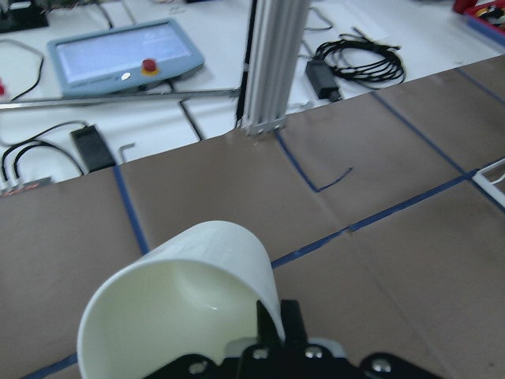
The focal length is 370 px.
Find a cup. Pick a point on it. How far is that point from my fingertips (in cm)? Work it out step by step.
Where the fingertips would meet: pixel (282, 322), depth ≈ 16.0 cm
Cup: pixel (186, 298), depth ≈ 20.9 cm
Ahead = object depth - fingertip depth = 20.9 - 16.0 = 4.9 cm
Right of the fingertips ≈ -5.1 cm
Down from the fingertips ≈ 0.4 cm
Total distance = sqrt(ahead^2 + right^2 + down^2) = sqrt(4.9^2 + (-5.1)^2 + 0.4^2) = 7.1 cm
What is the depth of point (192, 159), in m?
0.516
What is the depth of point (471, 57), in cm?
89.6
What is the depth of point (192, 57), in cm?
74.2
